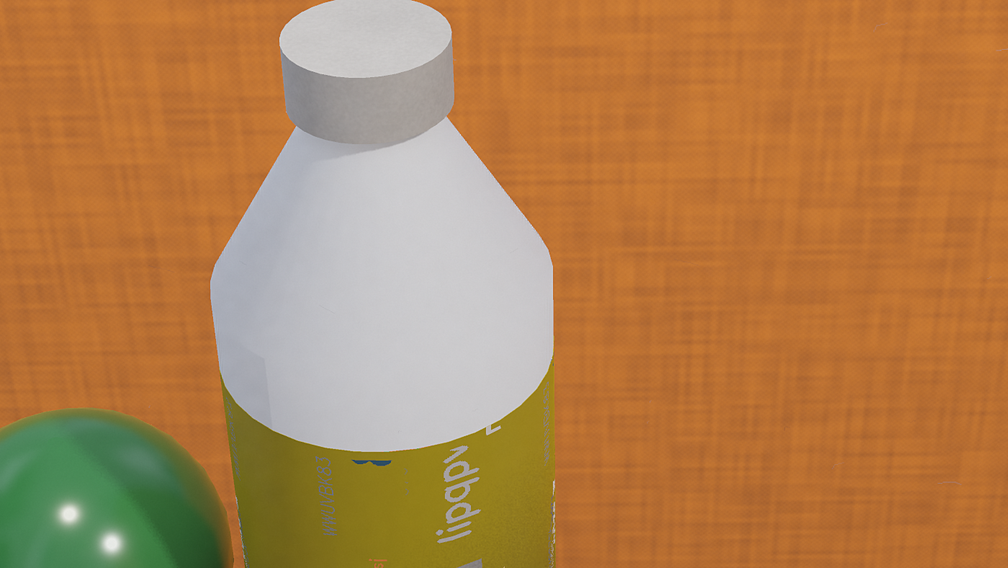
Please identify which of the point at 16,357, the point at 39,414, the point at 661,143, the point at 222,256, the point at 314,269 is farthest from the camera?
the point at 16,357

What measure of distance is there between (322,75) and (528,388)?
73 millimetres

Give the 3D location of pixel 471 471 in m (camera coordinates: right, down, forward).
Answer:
(-0.006, 0.034, 0.371)

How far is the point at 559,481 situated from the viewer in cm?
82.3

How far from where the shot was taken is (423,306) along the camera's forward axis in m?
0.353

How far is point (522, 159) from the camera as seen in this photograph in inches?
28.94

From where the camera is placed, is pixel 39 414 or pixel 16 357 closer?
pixel 39 414

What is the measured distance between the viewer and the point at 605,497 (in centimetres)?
82.8

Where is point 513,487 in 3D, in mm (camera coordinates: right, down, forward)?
(2, 39, 381)

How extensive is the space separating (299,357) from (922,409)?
490 mm

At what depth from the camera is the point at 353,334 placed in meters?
0.352

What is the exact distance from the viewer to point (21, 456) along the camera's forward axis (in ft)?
1.362

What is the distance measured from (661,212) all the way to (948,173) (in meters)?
0.106

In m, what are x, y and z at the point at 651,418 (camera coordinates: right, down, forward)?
(0.059, 0.054, 0.804)

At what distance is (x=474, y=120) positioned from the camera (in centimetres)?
72.6

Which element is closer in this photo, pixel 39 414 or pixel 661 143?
pixel 39 414

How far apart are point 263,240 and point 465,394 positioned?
0.149 feet

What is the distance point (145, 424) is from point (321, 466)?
8.1cm

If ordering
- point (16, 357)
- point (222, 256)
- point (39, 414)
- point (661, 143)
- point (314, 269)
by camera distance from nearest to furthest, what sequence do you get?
point (314, 269)
point (222, 256)
point (39, 414)
point (661, 143)
point (16, 357)

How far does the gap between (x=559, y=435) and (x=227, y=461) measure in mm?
136

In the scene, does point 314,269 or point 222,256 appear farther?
point 222,256

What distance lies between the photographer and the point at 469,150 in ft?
1.203

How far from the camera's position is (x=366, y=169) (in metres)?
0.350
